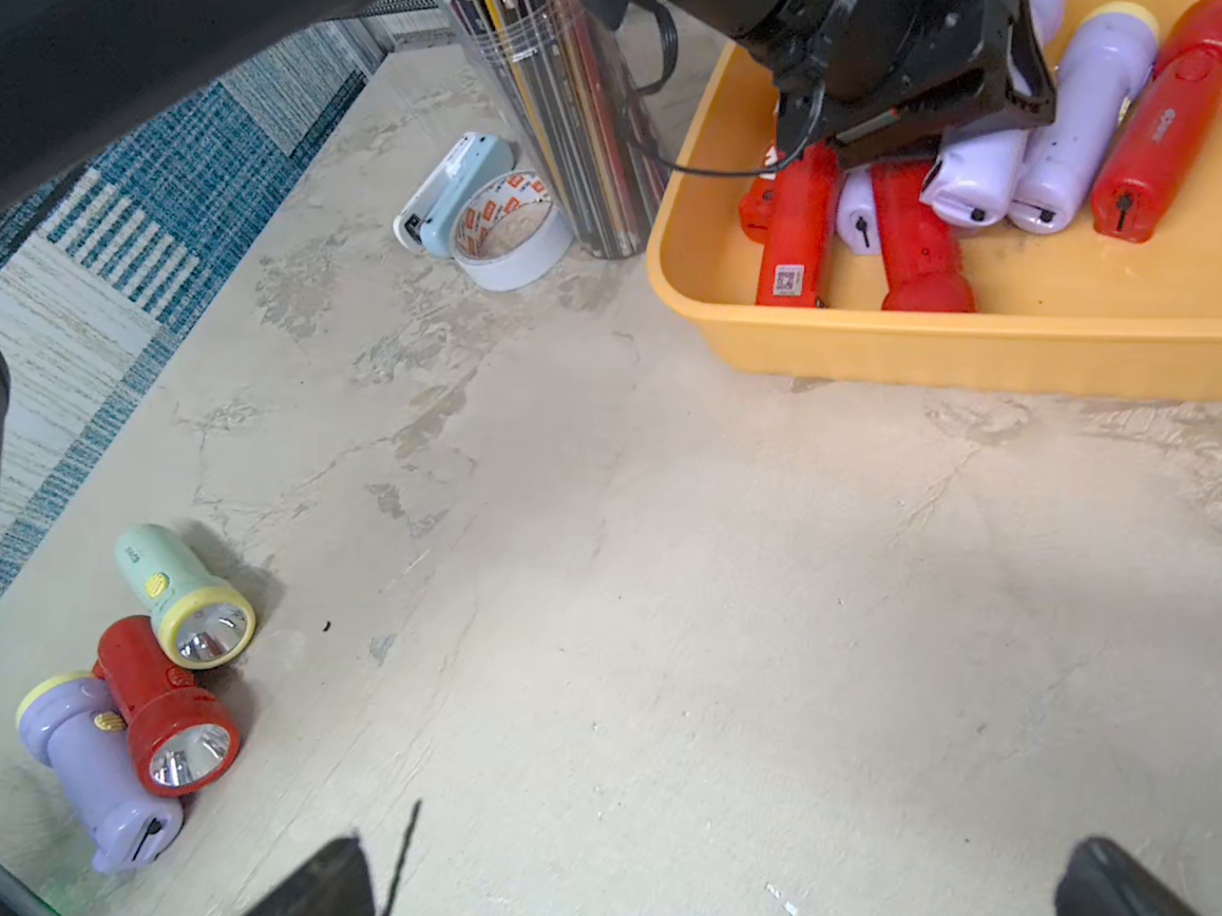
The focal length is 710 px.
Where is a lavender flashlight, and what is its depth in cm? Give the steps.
Location: (1114, 45)
Opposite edges: (1030, 231), (1134, 4)
Size in the image = sqrt((1134 - 1030)^2 + (231 - 4)^2) = 250 px
True size ≈ 12.7 cm
Depth = focal length * true size / size in the image = 710 * 12.7 / 250 = 36.1 cm
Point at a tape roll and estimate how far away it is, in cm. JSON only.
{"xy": [510, 243], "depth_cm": 53.9}
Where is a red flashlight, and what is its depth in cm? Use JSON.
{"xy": [178, 726], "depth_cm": 37.2}
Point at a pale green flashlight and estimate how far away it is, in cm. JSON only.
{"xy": [199, 612], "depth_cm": 41.2}
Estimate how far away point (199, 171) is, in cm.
68.4
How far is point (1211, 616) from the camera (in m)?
0.28
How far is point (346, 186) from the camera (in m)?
0.66
